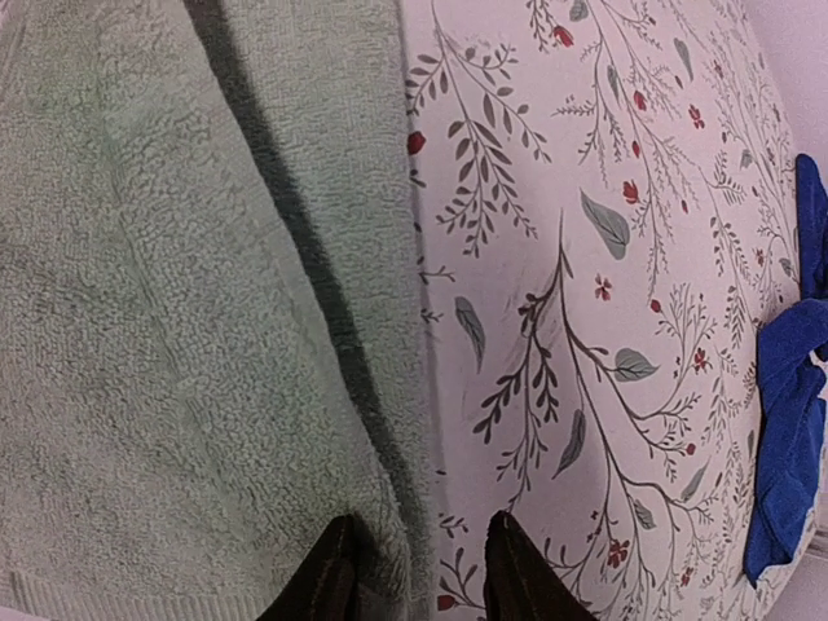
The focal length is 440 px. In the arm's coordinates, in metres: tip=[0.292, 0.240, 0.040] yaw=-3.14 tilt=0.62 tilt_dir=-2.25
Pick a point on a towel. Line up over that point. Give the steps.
Towel: pixel (792, 382)
Where the gripper would land: (387, 499)
Error right in the picture ≈ 0.267 m
Error up in the picture ≈ 0.003 m
Picture right, in the arm's axes = (cos(yaw), sin(yaw)) = (cos(-3.14), sin(-3.14)) = (-1.000, -0.002)
Picture up, in the arm's axes = (-sin(yaw), cos(yaw)) = (0.002, -1.000)
Move = error right × picture right + error up × picture up = 0.267 × (-1.000, -0.002) + 0.003 × (0.002, -1.000) = (-0.267, -0.004) m
Goal = tip + move = (0.292, 0.240) + (-0.267, -0.004) = (0.025, 0.236) m
Distance to move = √((-0.267)² + (-0.004)²) = 0.267 m
Lined up already (within 0.02 m)? 0.267 ≥ 0.02, so no
